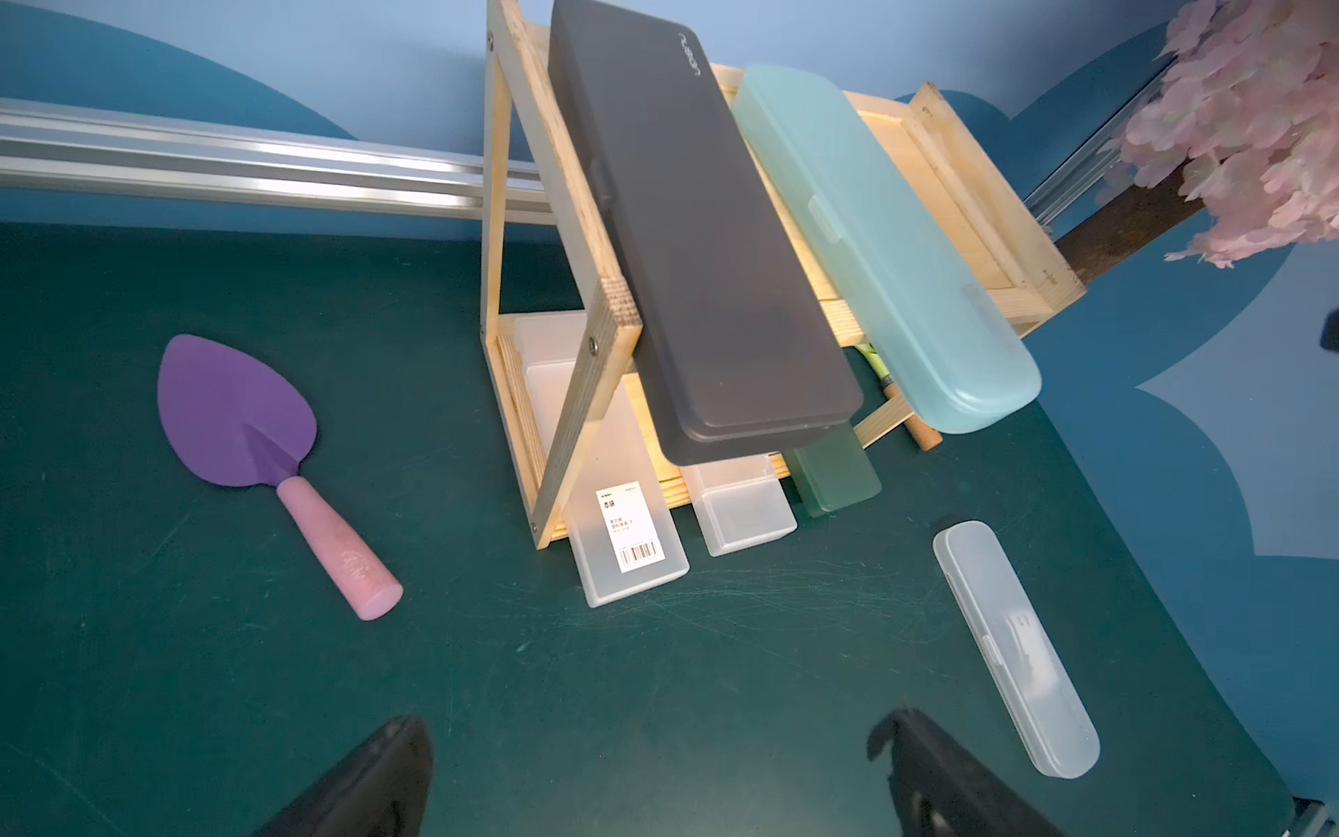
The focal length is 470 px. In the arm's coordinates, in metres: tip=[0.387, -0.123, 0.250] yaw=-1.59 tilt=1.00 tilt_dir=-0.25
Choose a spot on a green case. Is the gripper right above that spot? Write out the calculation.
Green case: at (830, 466)
Where the gripper would land: (536, 706)
Gap right in the image: about 0.217 m
Gap up in the image: about 0.165 m
Image right, in the arm's axes = (cos(yaw), sin(yaw)) = (cos(-1.59), sin(-1.59)) = (-0.019, -1.000)
Image up, in the arm's axes = (-sin(yaw), cos(yaw)) = (1.000, -0.019)
Move = gap right * image right + gap up * image up = 0.217 * (-0.019, -1.000) + 0.165 * (1.000, -0.019) = (0.161, -0.220) m
Target = tip + move = (0.387, -0.123) + (0.161, -0.220) = (0.548, -0.343) m
Distance to move = sqrt(0.161^2 + (-0.220)^2) = 0.273 m
Lined up (within 0.02 m)? 0.273 >= 0.02, so no
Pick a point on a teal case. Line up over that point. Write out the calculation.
Teal case: at (946, 341)
Where the gripper would land: (536, 706)
Gap right in the image: about 0.130 m
Gap up in the image: about 0.127 m
Image right, in the arm's axes = (cos(yaw), sin(yaw)) = (cos(-1.59), sin(-1.59)) = (-0.019, -1.000)
Image up, in the arm's axes = (-sin(yaw), cos(yaw)) = (1.000, -0.019)
Move = gap right * image right + gap up * image up = 0.130 * (-0.019, -1.000) + 0.127 * (1.000, -0.019) = (0.125, -0.132) m
Target = tip + move = (0.387, -0.123) + (0.125, -0.132) = (0.512, -0.255) m
Distance to move = sqrt(0.125^2 + (-0.132)^2) = 0.182 m
Lined up before the move (within 0.02 m)? 0.182 >= 0.02, so no
